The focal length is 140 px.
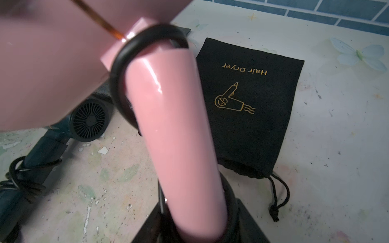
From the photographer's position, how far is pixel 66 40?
50 millimetres

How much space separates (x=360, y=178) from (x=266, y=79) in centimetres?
19.9

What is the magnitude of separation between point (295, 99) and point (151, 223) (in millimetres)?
303

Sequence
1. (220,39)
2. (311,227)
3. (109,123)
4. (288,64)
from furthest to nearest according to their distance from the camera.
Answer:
1. (220,39)
2. (288,64)
3. (109,123)
4. (311,227)

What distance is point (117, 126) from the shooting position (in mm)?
261

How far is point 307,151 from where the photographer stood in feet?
0.733

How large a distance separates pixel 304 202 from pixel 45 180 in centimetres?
39.5

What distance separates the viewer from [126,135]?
252 millimetres

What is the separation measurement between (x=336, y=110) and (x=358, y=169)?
0.096m

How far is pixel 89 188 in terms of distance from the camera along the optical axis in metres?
0.216

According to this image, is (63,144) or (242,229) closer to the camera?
(242,229)

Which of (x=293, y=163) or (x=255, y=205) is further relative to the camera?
(x=293, y=163)

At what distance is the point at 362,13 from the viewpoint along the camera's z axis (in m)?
0.333

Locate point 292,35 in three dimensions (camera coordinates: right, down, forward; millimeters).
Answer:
(240, -195, 347)

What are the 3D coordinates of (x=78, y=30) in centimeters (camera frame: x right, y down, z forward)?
(-4.1, -3.0, 5.0)

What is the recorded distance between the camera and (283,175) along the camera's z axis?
0.687ft

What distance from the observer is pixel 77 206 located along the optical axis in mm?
206

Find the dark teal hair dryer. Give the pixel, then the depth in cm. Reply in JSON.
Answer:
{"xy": [88, 120], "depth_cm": 22.7}
